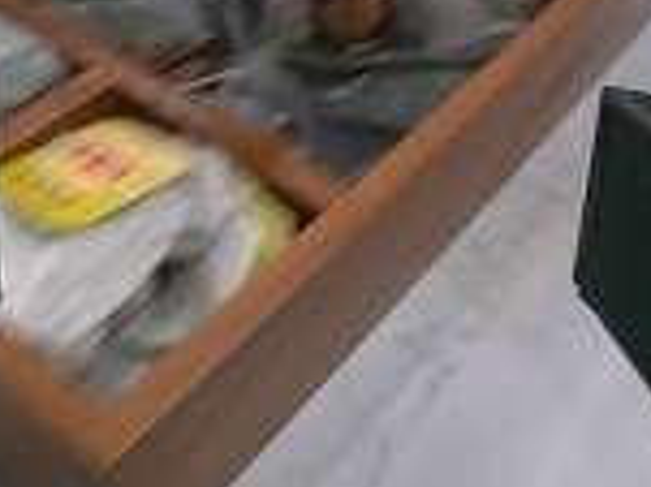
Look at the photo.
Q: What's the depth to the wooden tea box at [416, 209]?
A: Around 7.8 in.
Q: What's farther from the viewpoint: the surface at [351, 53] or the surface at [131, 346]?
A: The surface at [351, 53].
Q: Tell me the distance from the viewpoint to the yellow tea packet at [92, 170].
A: Around 6.8 in.
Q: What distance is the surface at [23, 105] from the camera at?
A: Around 7.4 in.
